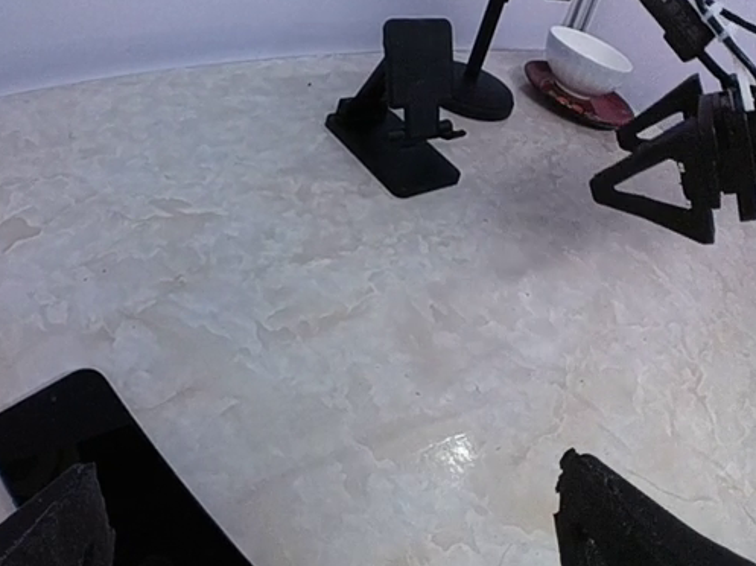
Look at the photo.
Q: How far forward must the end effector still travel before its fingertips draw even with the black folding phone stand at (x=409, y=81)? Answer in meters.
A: 0.34 meters
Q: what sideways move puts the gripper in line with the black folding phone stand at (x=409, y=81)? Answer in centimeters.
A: 6 centimeters to the right
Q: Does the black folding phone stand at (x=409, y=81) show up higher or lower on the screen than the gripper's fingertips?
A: higher
